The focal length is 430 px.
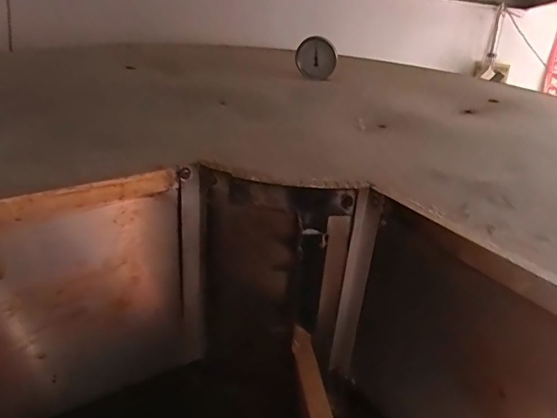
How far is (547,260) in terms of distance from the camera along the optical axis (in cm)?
39.6

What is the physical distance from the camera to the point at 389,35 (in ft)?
5.154

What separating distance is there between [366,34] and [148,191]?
1.329 metres

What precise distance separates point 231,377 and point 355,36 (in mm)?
1346

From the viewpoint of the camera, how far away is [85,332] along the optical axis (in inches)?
20.68

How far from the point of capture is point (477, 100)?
906mm

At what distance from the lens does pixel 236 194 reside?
52.0 centimetres

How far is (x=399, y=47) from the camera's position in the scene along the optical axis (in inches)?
61.74

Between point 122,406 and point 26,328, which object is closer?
point 26,328

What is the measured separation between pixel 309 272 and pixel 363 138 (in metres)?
0.265

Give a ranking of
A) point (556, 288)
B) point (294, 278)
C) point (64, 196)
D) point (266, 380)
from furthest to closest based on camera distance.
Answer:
point (266, 380) > point (294, 278) > point (64, 196) > point (556, 288)

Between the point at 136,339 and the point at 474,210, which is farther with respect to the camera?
the point at 136,339

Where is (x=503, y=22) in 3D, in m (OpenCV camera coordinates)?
(0.744, -0.616, 1.426)

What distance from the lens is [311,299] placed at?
0.575 meters

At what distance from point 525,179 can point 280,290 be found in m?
0.344

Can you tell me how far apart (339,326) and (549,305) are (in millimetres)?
285

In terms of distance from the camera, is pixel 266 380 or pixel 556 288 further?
pixel 266 380

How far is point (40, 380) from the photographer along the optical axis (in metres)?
0.519

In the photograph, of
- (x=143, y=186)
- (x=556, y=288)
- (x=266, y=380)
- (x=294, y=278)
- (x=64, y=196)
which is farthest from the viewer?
(x=266, y=380)

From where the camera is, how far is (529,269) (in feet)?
1.242

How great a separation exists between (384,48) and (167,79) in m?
0.920

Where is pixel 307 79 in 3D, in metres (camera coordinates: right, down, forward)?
(0.067, -0.296, 0.988)

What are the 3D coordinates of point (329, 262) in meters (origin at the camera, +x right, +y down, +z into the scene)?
(0.065, 0.068, 0.542)
